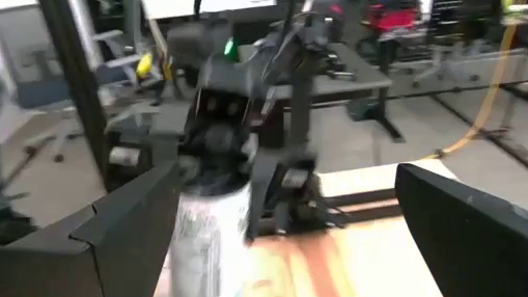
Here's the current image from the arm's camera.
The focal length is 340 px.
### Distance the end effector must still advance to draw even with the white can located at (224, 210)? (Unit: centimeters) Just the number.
13.4

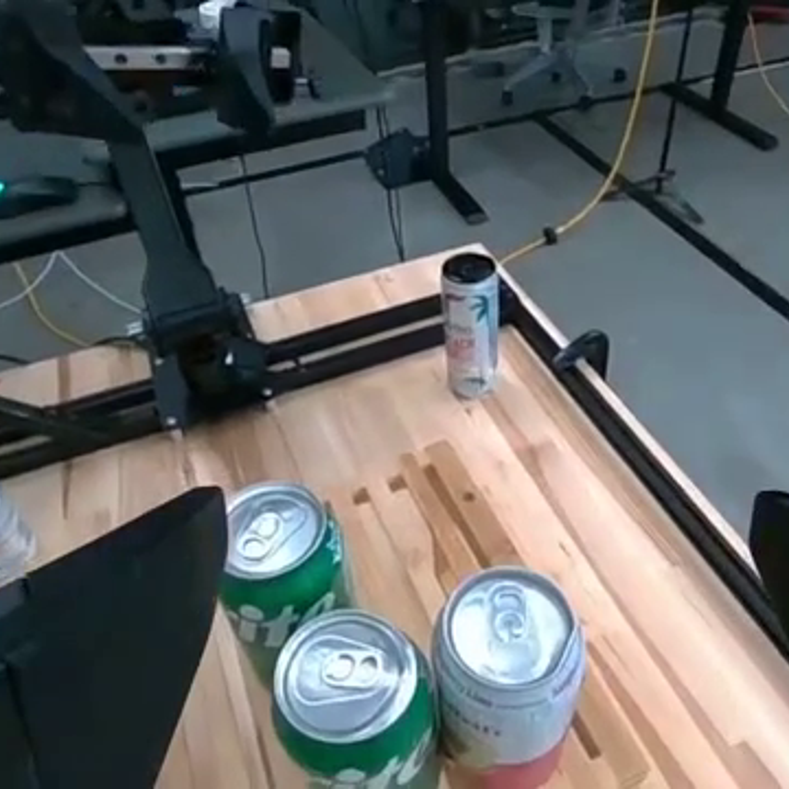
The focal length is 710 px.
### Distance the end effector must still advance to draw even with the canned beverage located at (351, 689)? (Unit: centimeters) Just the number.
11.8

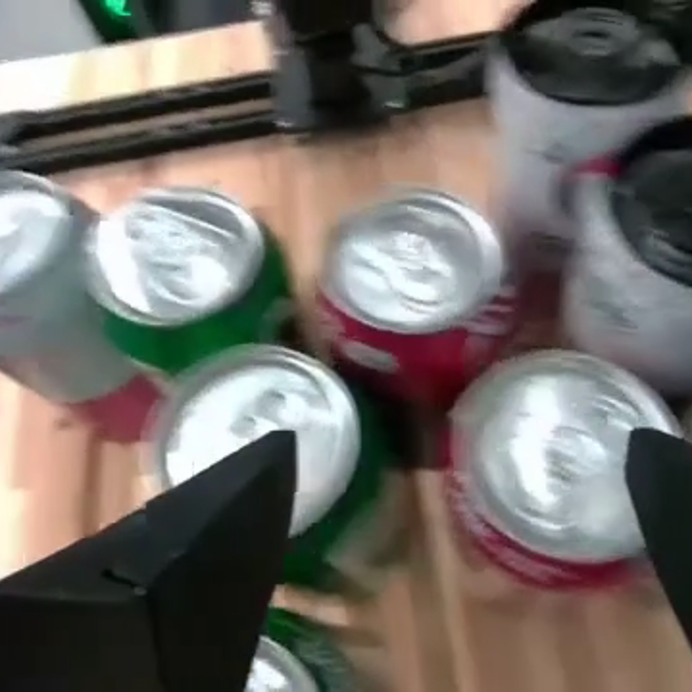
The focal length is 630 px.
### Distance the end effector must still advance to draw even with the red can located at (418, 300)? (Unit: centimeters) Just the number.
7.8

